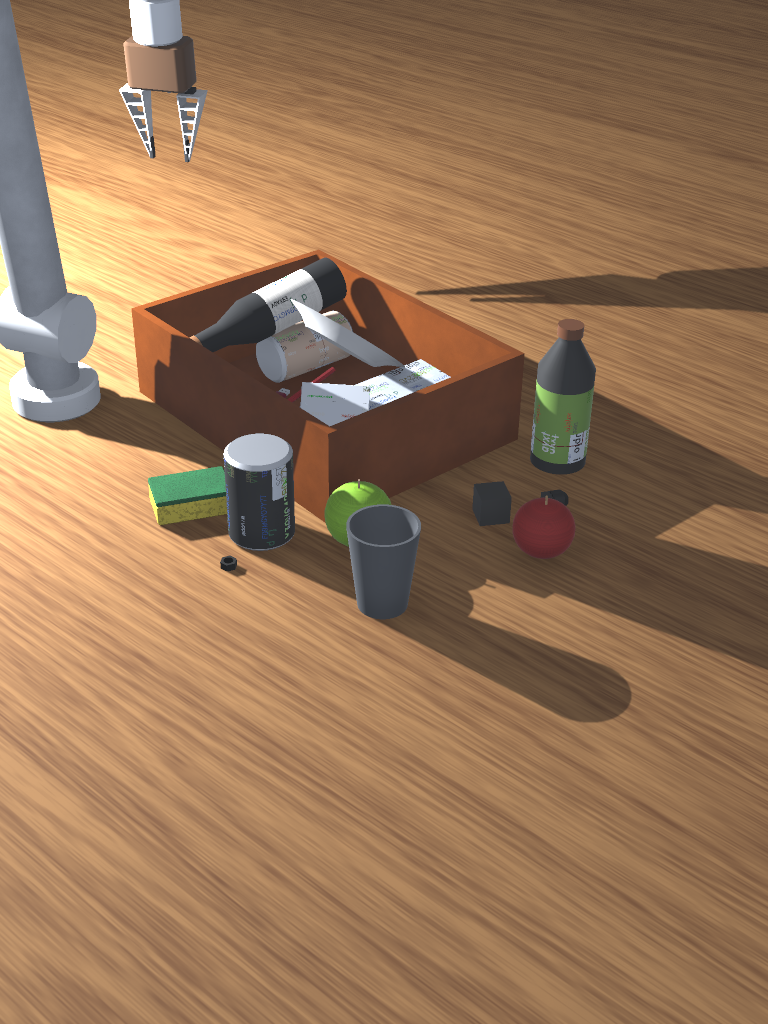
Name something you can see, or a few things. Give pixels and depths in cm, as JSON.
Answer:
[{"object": "sponge", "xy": [188, 495], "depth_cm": 151.3}]

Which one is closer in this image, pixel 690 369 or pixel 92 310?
pixel 92 310

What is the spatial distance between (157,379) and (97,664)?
0.513 meters

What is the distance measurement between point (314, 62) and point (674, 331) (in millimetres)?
1461

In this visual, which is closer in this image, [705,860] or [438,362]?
[705,860]

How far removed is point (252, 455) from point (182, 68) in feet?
2.065

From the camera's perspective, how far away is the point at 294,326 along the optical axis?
1785 mm

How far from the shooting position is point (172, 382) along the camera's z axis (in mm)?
1692

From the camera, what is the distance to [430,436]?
5.154ft

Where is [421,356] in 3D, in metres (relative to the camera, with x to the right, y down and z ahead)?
(0.049, -0.202, 1.758)

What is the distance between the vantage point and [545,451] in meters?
1.608

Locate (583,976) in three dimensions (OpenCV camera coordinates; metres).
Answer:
(0.152, 0.353, 1.026)

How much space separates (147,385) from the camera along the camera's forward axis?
1749mm

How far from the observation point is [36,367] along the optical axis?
1685 mm

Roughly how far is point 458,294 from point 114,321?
1.678 ft

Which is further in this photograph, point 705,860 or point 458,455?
point 458,455

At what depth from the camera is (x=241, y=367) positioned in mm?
1827

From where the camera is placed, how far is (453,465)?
1.623 metres
